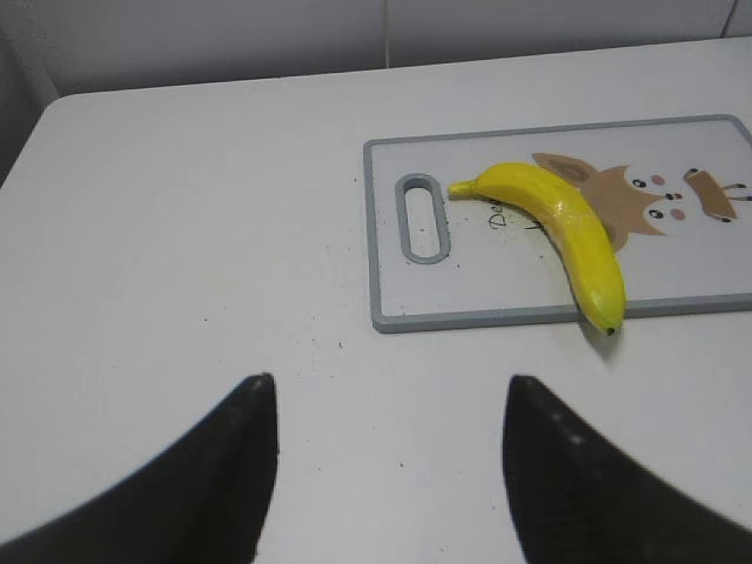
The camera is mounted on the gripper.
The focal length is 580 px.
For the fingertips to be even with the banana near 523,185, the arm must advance 37.5 cm.
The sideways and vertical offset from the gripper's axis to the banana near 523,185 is 11.8 cm right and 4.1 cm down.
